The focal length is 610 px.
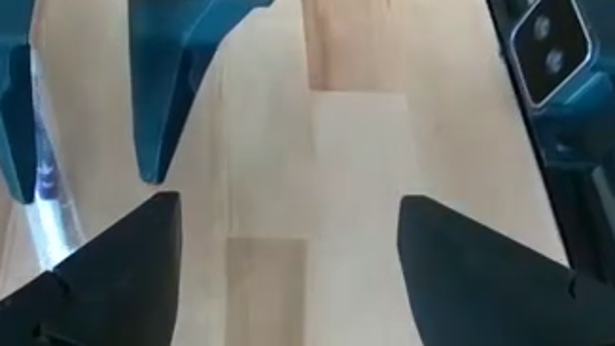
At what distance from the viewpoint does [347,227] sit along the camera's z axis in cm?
25.4

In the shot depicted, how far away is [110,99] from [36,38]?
0.052 meters

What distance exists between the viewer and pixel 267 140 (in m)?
0.267

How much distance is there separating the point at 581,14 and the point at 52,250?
0.742 ft

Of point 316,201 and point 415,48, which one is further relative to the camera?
point 415,48

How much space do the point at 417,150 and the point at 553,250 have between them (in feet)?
0.218

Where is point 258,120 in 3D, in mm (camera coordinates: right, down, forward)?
(-22, -24, 272)

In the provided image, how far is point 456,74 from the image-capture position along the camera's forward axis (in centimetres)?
29.9

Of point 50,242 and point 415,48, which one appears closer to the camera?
point 50,242

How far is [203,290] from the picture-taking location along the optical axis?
0.763 ft

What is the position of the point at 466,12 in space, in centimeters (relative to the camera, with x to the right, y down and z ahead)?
(8.1, -8.3, 32.0)

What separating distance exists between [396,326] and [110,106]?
15.0 centimetres

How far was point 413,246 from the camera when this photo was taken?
100mm

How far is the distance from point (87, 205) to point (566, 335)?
209 mm

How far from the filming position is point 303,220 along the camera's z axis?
0.828 feet

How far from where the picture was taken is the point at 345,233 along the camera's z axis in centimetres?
25.2

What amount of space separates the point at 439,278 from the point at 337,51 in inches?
8.60

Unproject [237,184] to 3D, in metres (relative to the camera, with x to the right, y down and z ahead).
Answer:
(-0.030, 0.004, 0.255)

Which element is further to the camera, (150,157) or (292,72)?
(292,72)

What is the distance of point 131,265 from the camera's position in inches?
2.94

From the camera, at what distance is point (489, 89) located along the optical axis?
29.7 centimetres
